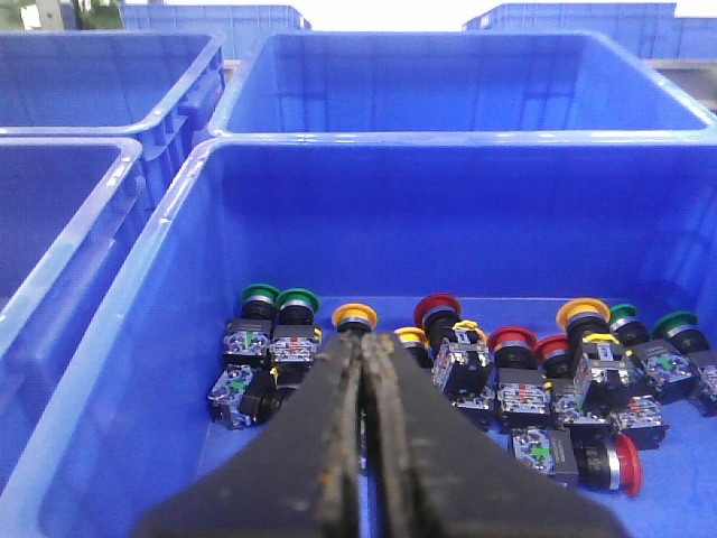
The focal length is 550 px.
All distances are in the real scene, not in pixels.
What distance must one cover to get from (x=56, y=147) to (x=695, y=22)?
3.691 feet

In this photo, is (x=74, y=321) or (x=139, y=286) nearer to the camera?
(x=139, y=286)

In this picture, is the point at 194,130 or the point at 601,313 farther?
the point at 194,130

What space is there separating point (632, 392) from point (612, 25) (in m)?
0.950

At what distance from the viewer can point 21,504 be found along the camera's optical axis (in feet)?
0.632

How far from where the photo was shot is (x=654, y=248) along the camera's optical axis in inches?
18.89

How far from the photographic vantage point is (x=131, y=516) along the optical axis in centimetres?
27.0

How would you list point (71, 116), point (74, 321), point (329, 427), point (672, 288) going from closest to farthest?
1. point (329, 427)
2. point (74, 321)
3. point (672, 288)
4. point (71, 116)

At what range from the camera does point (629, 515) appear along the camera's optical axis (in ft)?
1.164

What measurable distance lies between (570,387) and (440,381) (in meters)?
0.097

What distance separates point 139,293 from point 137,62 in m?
0.497

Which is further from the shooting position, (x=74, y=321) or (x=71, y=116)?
(x=71, y=116)

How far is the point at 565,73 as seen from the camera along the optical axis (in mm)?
696

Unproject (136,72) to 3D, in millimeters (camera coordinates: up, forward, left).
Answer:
(215, 689, 276)

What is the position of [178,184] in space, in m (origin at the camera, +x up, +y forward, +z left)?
(0.041, 0.368, 0.120)

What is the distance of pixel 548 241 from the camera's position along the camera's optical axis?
47.4cm

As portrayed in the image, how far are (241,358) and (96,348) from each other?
0.173 meters

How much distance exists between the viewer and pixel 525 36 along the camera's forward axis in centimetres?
67.6

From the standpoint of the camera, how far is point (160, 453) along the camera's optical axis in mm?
309

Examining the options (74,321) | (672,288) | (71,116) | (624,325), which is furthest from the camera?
(71,116)

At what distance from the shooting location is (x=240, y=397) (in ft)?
1.267

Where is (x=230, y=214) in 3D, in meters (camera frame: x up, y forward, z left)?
(0.026, 0.445, 0.104)

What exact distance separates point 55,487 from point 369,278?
31.9 centimetres
